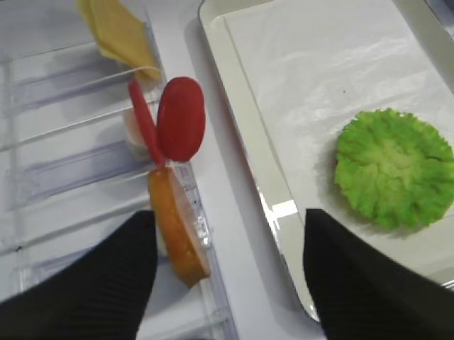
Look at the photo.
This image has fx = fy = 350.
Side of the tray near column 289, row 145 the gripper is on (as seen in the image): left
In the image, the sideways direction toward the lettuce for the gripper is right.
